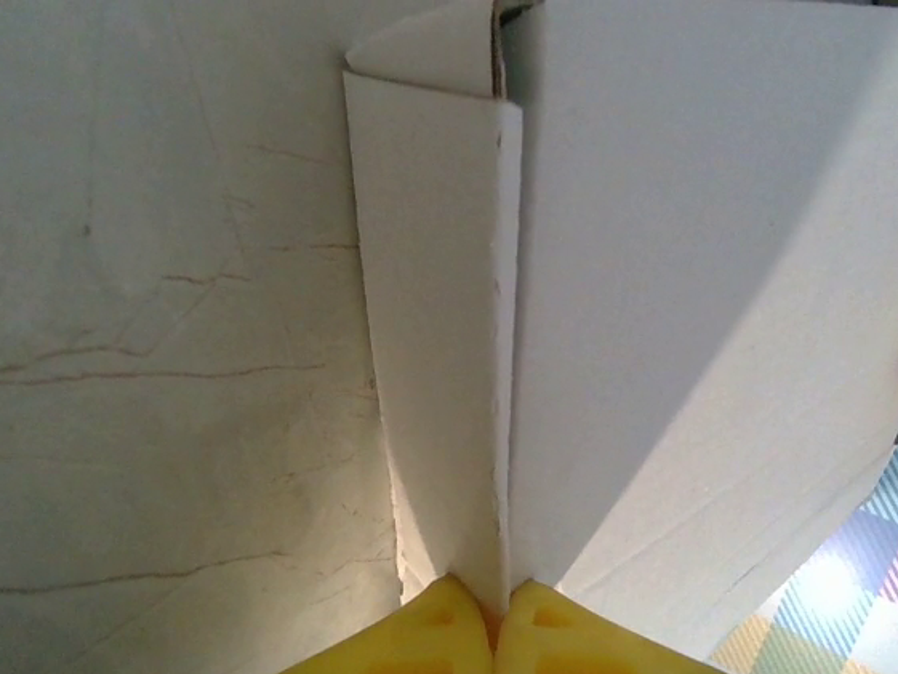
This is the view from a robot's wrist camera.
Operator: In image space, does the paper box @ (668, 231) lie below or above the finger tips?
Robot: above
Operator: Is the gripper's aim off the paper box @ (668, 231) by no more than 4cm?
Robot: no
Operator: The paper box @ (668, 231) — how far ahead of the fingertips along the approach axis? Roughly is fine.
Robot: 1cm
